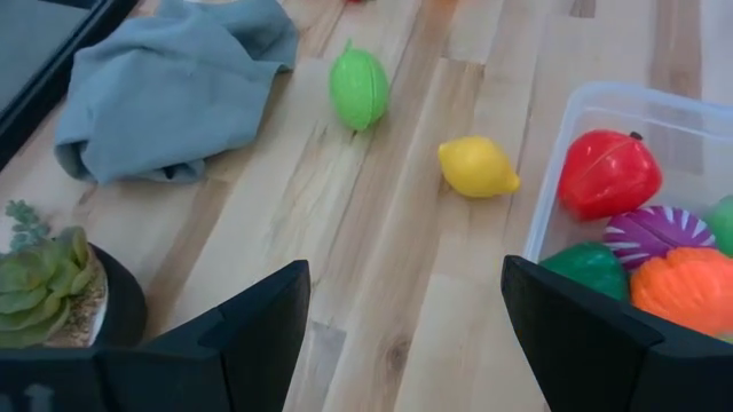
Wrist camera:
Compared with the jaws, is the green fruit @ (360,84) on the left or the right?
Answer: left
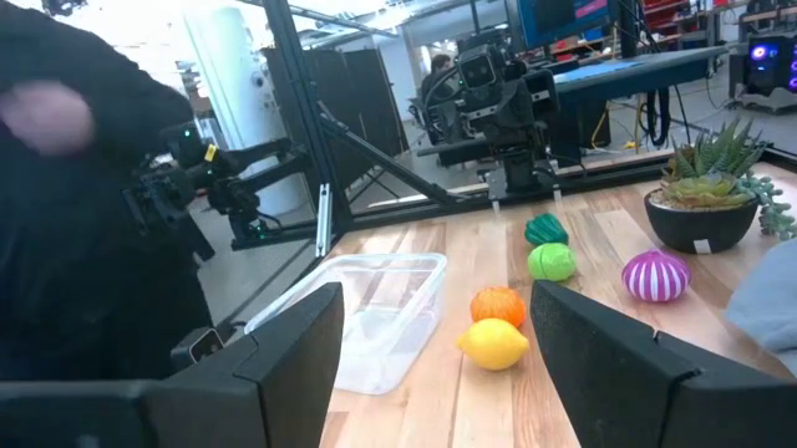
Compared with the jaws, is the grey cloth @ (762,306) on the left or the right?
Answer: right
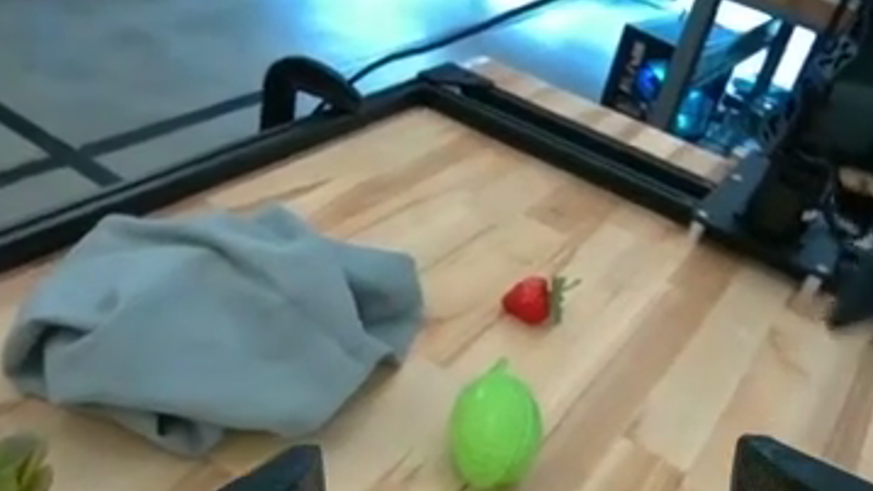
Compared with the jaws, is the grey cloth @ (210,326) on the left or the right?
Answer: left
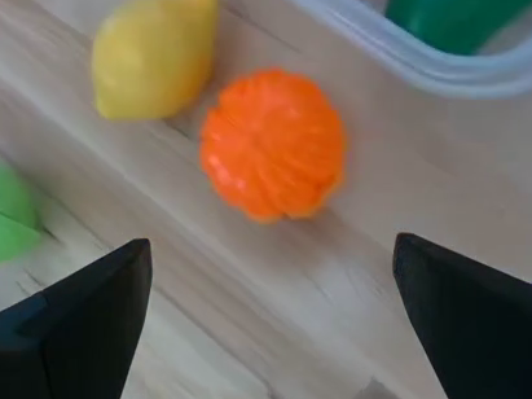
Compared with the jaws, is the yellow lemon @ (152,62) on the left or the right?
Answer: left
